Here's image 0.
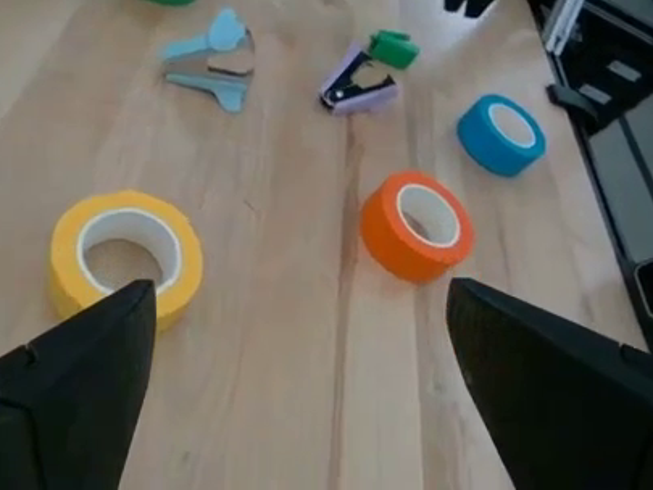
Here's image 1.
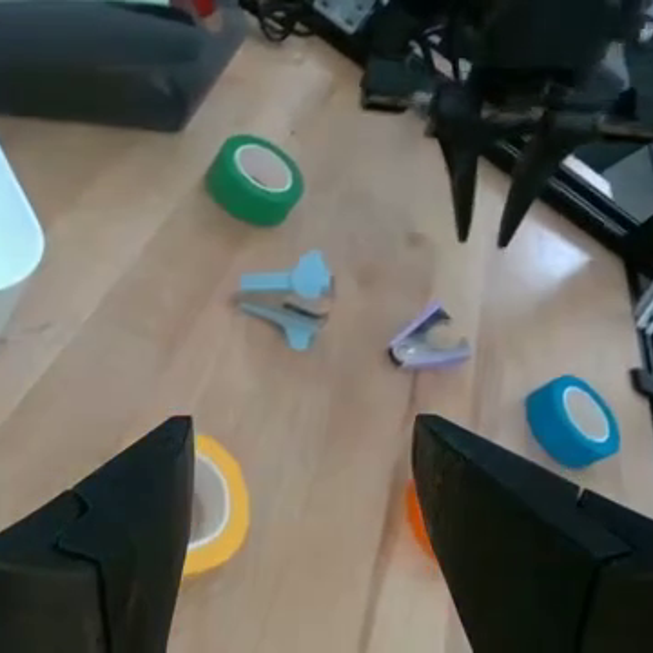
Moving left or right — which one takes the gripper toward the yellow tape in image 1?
Left.

